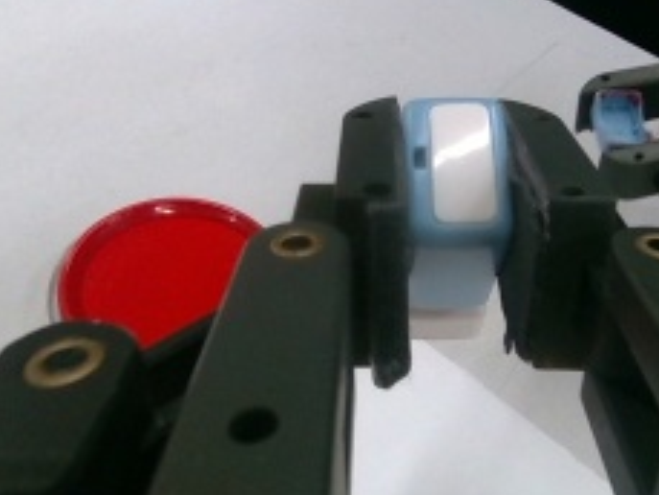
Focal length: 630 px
please estimate depth for the spot at pixel (292, 292)
Answer in m. Just the number.
Answer: 0.071
How far is the red dish located at (151, 266) from me, looking through this camera, in m? Just the number.
Answer: 0.225
Range to the spot at pixel (453, 223), in m? Just the number.
Answer: 0.094
Depth to the spot at pixel (502, 289), please. Answer in m. Just the number.
Answer: 0.098
With the spot at pixel (427, 136) as zero, what's the depth of the spot at pixel (458, 352), in m? Just the number.
Answer: 0.140
